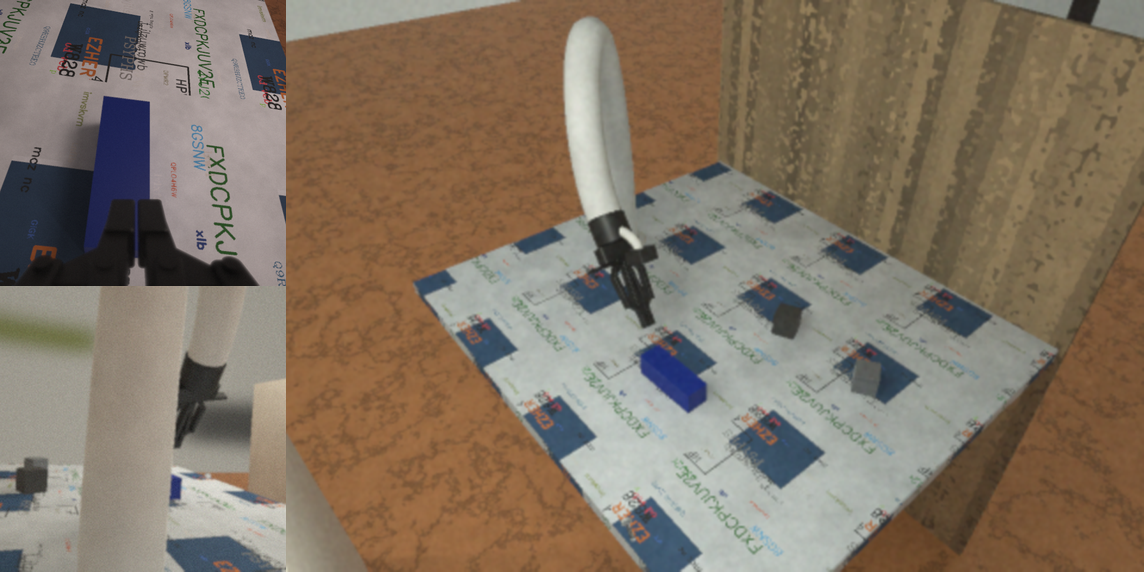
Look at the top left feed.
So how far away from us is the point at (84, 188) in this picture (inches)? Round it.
8 in
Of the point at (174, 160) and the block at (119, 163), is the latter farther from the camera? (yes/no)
No
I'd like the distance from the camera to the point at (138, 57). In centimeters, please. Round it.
30 cm
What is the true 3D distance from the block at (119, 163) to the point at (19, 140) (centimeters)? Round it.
10 cm
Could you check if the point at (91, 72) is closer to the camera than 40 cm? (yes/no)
Yes
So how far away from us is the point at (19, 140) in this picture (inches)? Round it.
8 in
